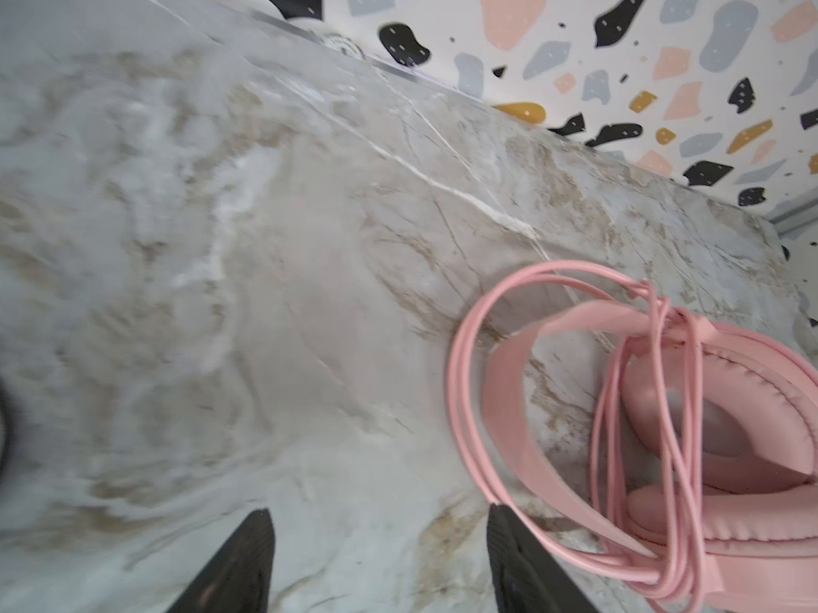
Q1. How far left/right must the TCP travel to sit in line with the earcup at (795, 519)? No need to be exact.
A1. 19 cm right

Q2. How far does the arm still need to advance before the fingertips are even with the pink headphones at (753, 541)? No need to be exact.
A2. approx. 4 cm

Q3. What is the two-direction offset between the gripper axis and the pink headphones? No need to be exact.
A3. 17 cm right, 7 cm down

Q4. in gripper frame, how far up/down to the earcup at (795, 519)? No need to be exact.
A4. 6 cm down

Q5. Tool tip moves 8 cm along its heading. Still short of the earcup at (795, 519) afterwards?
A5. no

